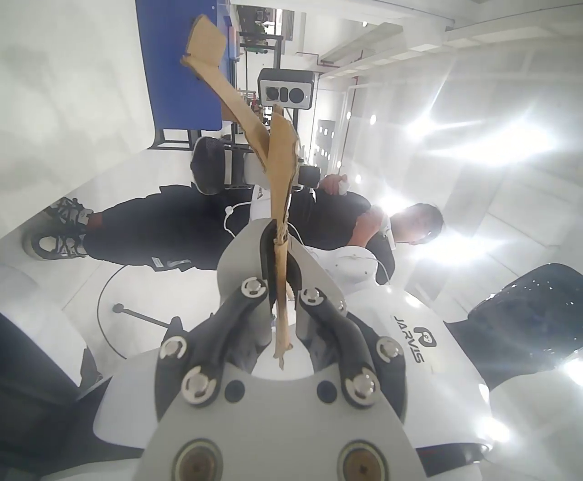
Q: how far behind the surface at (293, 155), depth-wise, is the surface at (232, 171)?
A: 0.141 meters
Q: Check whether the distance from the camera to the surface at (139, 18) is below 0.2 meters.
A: no
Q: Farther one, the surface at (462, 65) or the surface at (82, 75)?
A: the surface at (462, 65)
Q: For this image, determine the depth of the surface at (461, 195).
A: 4.472 meters
